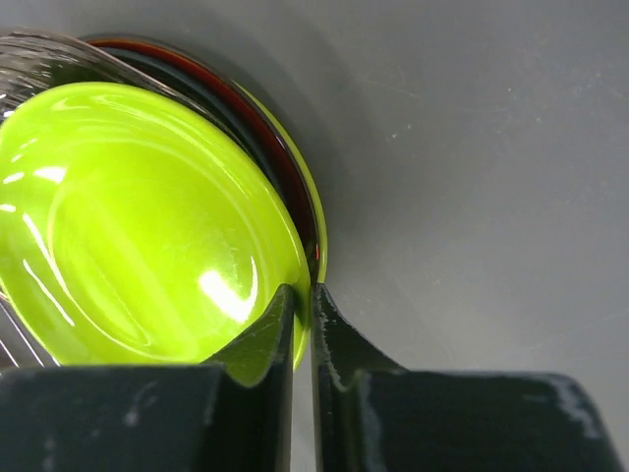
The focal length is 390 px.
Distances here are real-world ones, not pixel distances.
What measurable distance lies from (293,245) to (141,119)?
7.4 centimetres

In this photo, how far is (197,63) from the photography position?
146 millimetres

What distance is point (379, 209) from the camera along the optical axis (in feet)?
0.530

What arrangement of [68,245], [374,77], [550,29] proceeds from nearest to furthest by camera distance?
[550,29]
[374,77]
[68,245]

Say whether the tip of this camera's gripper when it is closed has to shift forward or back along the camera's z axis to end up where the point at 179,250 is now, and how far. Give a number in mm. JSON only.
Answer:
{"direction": "forward", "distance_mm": 20}

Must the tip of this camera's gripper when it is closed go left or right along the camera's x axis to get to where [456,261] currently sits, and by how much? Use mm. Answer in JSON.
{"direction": "right", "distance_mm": 62}

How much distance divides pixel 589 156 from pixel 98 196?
0.632ft

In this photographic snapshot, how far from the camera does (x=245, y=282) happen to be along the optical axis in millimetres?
165

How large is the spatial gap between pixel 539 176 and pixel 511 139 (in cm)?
1.7

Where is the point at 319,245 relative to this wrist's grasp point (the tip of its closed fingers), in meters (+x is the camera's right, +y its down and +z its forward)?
(0.006, -0.018, 0.010)

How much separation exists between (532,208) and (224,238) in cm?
12.0

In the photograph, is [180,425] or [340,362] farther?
[340,362]

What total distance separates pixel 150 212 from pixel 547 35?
16.1 cm

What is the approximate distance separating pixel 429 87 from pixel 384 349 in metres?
0.120

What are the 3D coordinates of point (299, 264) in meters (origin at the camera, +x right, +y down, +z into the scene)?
(-0.006, 0.009, 0.144)

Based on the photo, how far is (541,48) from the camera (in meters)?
0.122

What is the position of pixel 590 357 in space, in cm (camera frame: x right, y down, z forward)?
(11.3, 4.8, 15.6)

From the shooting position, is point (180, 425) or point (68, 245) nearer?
point (180, 425)

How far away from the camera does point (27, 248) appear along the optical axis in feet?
0.597

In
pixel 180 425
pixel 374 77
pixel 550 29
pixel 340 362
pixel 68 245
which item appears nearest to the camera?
pixel 180 425

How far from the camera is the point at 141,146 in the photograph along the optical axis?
15.3 centimetres

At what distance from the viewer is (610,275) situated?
0.463 ft

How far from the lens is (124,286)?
0.595 ft

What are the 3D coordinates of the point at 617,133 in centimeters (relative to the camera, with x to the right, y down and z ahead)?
(9.9, -3.4, 12.4)

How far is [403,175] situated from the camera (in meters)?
0.153

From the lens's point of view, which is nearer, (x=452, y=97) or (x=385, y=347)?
(x=452, y=97)

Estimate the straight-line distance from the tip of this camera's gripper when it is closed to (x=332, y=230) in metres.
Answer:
0.036
